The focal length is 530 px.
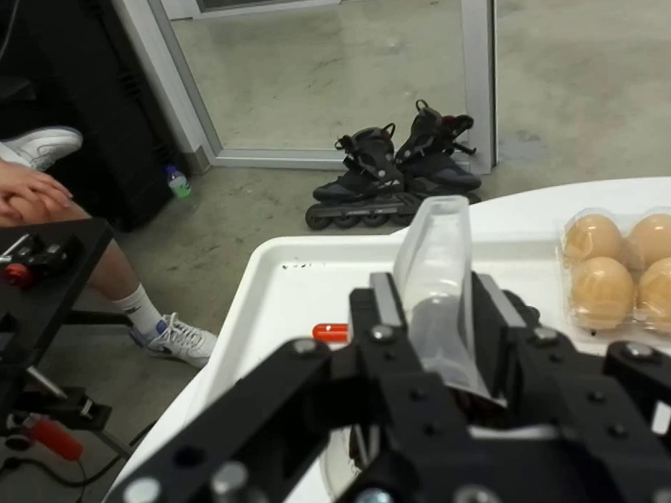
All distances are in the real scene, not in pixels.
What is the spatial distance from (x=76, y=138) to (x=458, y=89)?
1.478 m

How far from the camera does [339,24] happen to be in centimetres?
297.1

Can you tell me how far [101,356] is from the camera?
1.612 metres

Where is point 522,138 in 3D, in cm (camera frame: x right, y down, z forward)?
(67.8, -41.3, 192.9)

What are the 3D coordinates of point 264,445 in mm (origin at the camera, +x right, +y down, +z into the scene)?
(-13, 36, 97)

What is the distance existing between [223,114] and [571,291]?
2334mm

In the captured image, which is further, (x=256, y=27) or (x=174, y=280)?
(x=256, y=27)

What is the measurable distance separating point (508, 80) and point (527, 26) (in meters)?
0.509

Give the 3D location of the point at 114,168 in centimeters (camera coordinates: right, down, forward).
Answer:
(-74.2, -27.8, 177.5)

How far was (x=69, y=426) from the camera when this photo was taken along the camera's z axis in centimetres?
47.6

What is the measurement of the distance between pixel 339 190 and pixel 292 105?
917 mm

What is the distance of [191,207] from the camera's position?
2089mm

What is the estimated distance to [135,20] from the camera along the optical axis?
5.930 feet

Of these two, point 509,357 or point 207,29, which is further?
point 207,29

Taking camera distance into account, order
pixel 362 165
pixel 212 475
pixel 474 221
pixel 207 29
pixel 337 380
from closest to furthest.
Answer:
pixel 212 475 < pixel 337 380 < pixel 474 221 < pixel 362 165 < pixel 207 29

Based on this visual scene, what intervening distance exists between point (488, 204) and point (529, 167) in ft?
4.433

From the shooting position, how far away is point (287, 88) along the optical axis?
2.554m

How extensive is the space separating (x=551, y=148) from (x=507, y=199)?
1.432 meters

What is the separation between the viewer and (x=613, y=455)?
8.3 cm

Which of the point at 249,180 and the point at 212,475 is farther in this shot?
the point at 249,180

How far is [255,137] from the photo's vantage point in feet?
7.589

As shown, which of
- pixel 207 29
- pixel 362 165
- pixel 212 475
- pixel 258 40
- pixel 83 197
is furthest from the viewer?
pixel 207 29

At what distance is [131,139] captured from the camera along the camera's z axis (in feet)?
6.083
